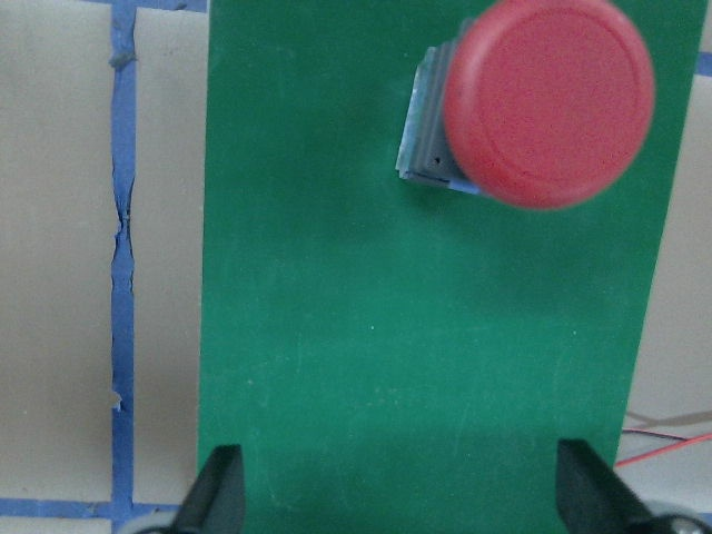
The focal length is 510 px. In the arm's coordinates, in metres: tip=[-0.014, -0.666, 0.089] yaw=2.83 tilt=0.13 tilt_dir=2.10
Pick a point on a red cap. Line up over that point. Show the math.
Red cap: pixel (545, 101)
Where the gripper would land: (388, 427)
Error right in the picture ≈ 0.026 m
Error up in the picture ≈ 0.101 m
Picture right, in the arm's axes = (cos(yaw), sin(yaw)) = (cos(2.83), sin(2.83)) = (-0.952, 0.307)
Picture up, in the arm's axes = (-sin(yaw), cos(yaw)) = (-0.307, -0.952)
Move = error right × picture right + error up × picture up = 0.026 × (-0.952, 0.307) + 0.101 × (-0.307, -0.952) = (-0.056, -0.088) m
Target = tip + move = (-0.014, -0.666) + (-0.056, -0.088) = (-0.070, -0.754) m
Distance to move = √((-0.056)² + (-0.088)²) = 0.104 m
Lined up to begin with (within 0.02 m)? 0.104 ≥ 0.02, so no
